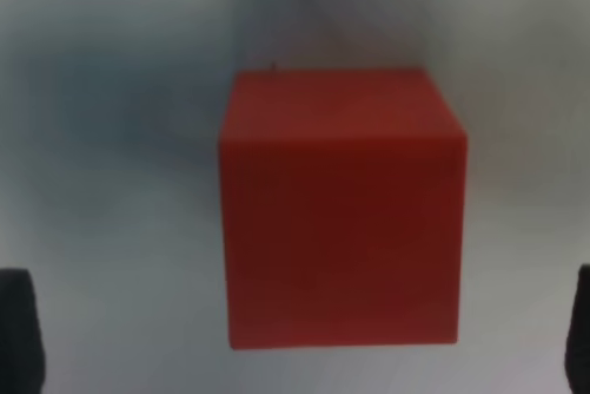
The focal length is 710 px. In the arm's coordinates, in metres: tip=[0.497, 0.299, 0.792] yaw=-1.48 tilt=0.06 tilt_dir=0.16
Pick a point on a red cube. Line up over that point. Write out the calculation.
Red cube: at (339, 205)
Where the gripper would land: (314, 240)
Offset right in the image ≈ 0.005 m
Offset up in the image ≈ 0.008 m
Image right, in the arm's axes = (cos(yaw), sin(yaw)) = (cos(-1.48), sin(-1.48)) = (0.091, -0.996)
Image up, in the arm's axes = (-sin(yaw), cos(yaw)) = (0.996, 0.091)
Move = offset right × image right + offset up × image up = 0.005 × (0.091, -0.996) + 0.008 × (0.996, 0.091) = (0.008, -0.004) m
Goal = tip + move = (0.497, 0.299) + (0.008, -0.004) = (0.505, 0.295) m
Length of the move = √(0.008² + (-0.004)²) = 0.009 m
Lined up already (within 0.02 m)? 0.009 < 0.02, so yes
